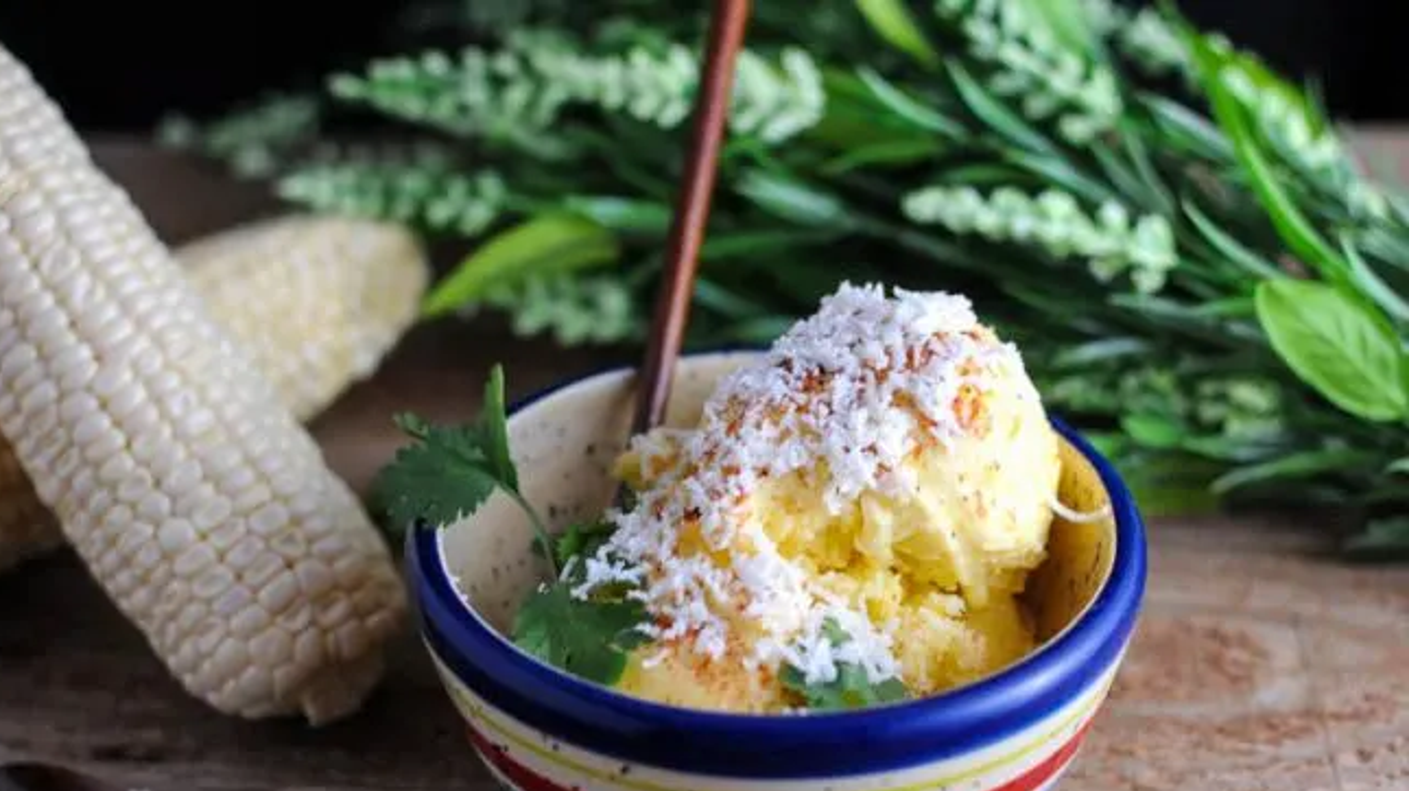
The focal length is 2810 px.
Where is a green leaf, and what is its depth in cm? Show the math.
Pixel: (1259, 164)
Opposite edges: (1182, 29), (1331, 276)
Size in the image = sqrt((1331 - 1182)^2 + (276 - 29)^2) = 288 px
Real size ≈ 6.6 cm
Distance from the camera = focal length * real size / size in the image = 2810 * 6.6 / 288 = 64.4 cm
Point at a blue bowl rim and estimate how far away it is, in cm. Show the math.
Pixel: (791, 730)
Opposite edges: (444, 665), (1113, 665)
Size in the image = 1113 - 444 = 669 px
Real size ≈ 11.6 cm
Distance from the camera = focal length * real size / size in the image = 2810 * 11.6 / 669 = 48.7 cm
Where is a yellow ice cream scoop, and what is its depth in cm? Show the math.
Pixel: (842, 510)
Opposite edges: (619, 685), (1025, 374)
Size in the image = sqrt((1025 - 619)^2 + (685 - 374)^2) = 511 px
Real size ≈ 9.4 cm
Distance from the camera = focal length * real size / size in the image = 2810 * 9.4 / 511 = 51.7 cm
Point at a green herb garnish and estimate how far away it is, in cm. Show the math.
Pixel: (468, 486)
Opposite edges: (407, 414), (625, 665)
Size in the image = sqrt((625 - 407)^2 + (665 - 414)^2) = 332 px
Real size ≈ 6.5 cm
Distance from the camera = focal length * real size / size in the image = 2810 * 6.5 / 332 = 55.0 cm
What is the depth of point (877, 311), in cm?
53.3
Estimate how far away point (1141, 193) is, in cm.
69.1
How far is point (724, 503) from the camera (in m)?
0.514
